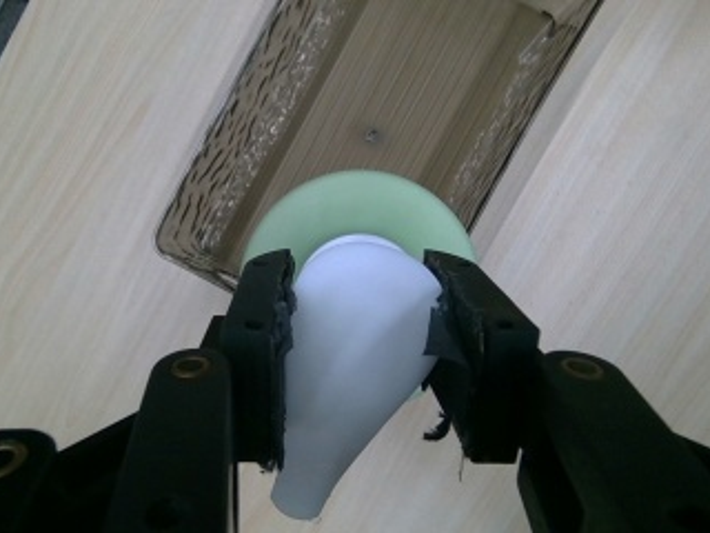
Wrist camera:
Work out how far the spot at (626, 232) is from the camera's viewpoint. 34.5 cm.
Depth reading at the spot at (293, 398)? 9.6 cm.
If I'm looking through this camera, how far away is the spot at (94, 109)? 33.5 cm.
Need depth of the spot at (629, 96) from the camera. 34.1 cm.
How far from the camera would you say the spot at (697, 260) is? 34.7 cm.
Estimate the camera's range to the spot at (615, 374). 7.2 cm.
Compute the depth of the spot at (382, 354) in camera coordinates. 9.6 cm.
